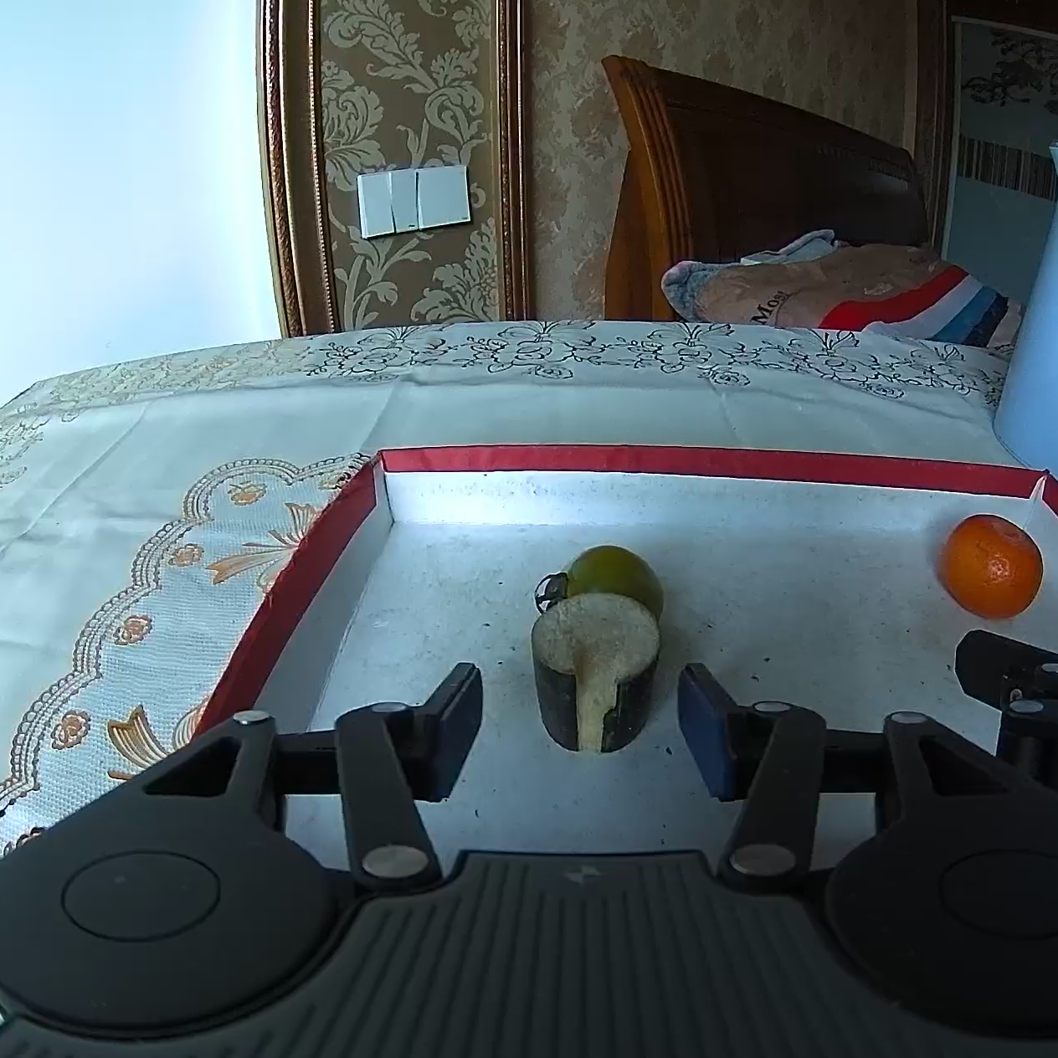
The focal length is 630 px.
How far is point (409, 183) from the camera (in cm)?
74.1
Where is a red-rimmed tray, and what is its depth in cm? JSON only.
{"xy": [706, 459], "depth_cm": 25.0}
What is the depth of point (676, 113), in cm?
97.8
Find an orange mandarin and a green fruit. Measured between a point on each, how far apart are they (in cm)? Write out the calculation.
Orange mandarin: at (992, 563), depth ≈ 19.8 cm
Green fruit: at (618, 573), depth ≈ 18.6 cm
Gap across the image ≈ 14.3 cm
Depth gap = 19.8 - 18.6 = 1.2 cm
Straight-line distance = √(gap across the image² + depth gap²) = √(14.3² + 1.2²) = 14.4 cm
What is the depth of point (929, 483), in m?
0.248
